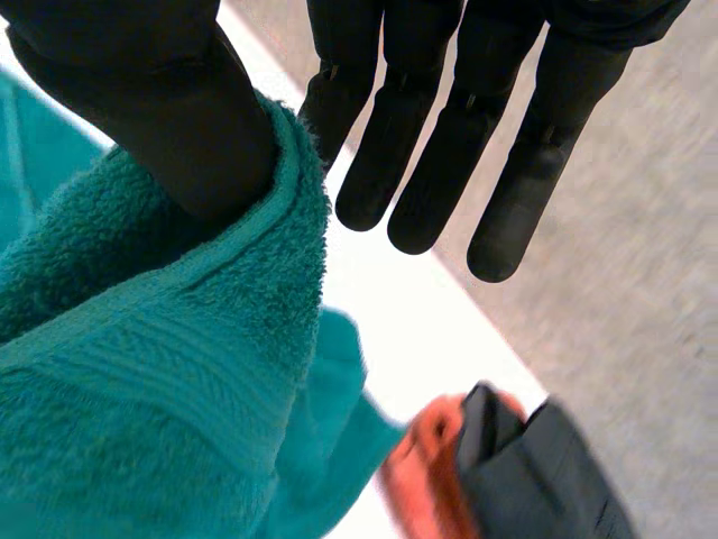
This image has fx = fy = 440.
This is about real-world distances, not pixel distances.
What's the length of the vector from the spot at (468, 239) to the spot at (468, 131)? 0.567m
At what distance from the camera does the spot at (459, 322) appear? 0.627m
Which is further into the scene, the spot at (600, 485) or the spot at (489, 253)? the spot at (600, 485)
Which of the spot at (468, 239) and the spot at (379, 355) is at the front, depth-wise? the spot at (379, 355)
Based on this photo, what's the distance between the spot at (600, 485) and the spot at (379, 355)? 0.230m
